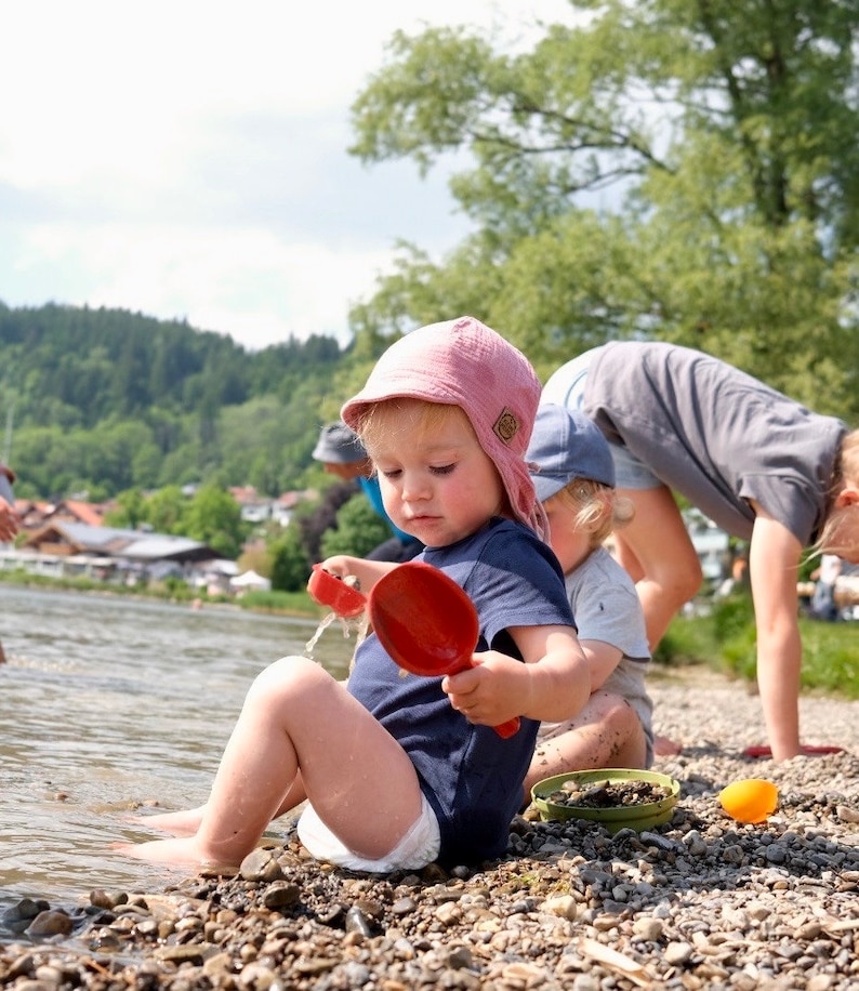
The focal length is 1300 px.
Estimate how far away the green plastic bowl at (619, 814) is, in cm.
298.4
